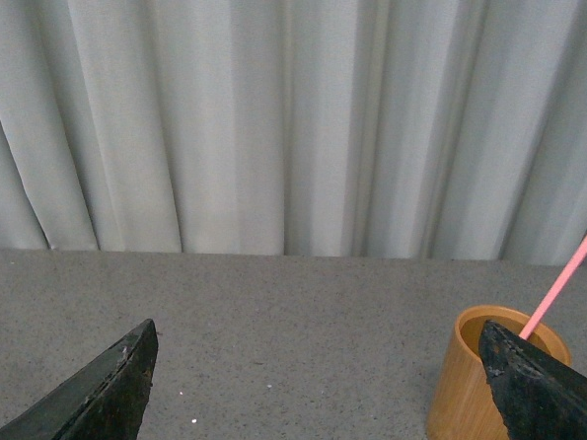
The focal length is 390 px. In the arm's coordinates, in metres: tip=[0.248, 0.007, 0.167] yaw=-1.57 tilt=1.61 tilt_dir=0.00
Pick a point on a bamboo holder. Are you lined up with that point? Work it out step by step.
Bamboo holder: at (468, 434)
Spot straight below the gripper: below the picture
Error right in the picture: about 0.142 m
Error up in the picture: about 0.132 m
Picture right, in the arm's axes = (cos(yaw), sin(yaw)) = (cos(-1.57), sin(-1.57)) = (0.001, -1.000)
Picture up, in the arm's axes = (-sin(yaw), cos(yaw)) = (1.000, 0.001)
Move = error right * picture right + error up * picture up = 0.142 * (0.001, -1.000) + 0.132 * (1.000, 0.001) = (0.132, -0.142) m
Target = tip + move = (0.248, 0.007) + (0.132, -0.142) = (0.380, -0.135) m
Distance to move = sqrt(0.132^2 + (-0.142)^2) = 0.194 m
Lined up (within 0.02 m)? 0.194 >= 0.02, so no
